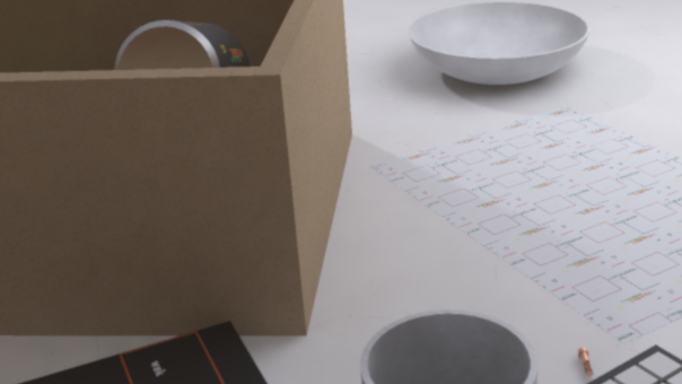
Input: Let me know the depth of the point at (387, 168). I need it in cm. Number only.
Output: 79.6
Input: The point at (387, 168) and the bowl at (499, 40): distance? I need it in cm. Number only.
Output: 30.2
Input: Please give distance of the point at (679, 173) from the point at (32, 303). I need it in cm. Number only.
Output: 48.5
